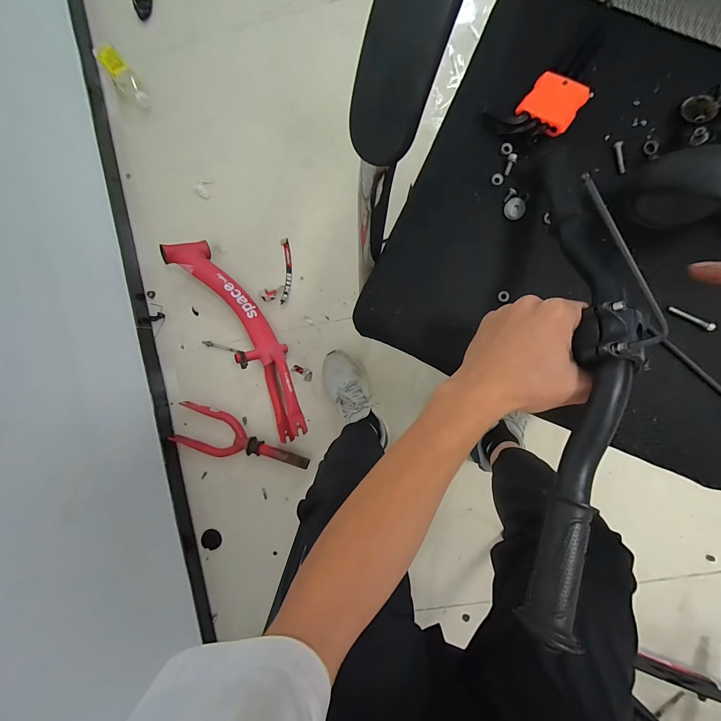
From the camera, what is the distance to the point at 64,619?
46.9 centimetres

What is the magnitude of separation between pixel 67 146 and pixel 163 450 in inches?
27.91

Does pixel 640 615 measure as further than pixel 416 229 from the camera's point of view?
Yes

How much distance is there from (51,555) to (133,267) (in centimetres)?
67.1

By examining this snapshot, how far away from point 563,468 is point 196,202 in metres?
0.965

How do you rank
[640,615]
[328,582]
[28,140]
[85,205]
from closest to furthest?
[328,582] < [28,140] < [85,205] < [640,615]

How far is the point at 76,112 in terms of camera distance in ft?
2.355

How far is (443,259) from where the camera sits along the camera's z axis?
1.133 feet

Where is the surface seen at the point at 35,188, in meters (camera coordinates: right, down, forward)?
(-0.574, -0.305, 0.560)

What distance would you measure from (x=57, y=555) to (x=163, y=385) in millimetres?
482

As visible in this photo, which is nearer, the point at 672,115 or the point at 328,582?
the point at 328,582

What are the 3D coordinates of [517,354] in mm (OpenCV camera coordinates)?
(115, -4, 228)

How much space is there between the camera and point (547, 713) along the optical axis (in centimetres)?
28.3

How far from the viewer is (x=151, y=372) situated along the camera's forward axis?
83.3 cm

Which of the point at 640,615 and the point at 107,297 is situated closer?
the point at 107,297

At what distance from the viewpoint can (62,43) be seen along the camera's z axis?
0.712 meters

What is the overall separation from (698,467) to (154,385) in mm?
1035

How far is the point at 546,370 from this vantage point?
224 mm

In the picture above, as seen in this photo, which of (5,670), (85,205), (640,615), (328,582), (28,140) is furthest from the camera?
(640,615)

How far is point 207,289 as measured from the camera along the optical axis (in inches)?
32.84

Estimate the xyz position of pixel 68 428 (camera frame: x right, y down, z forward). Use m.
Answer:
(-0.528, 0.122, 0.573)

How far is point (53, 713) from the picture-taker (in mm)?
488

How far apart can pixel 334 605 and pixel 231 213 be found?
0.885 metres
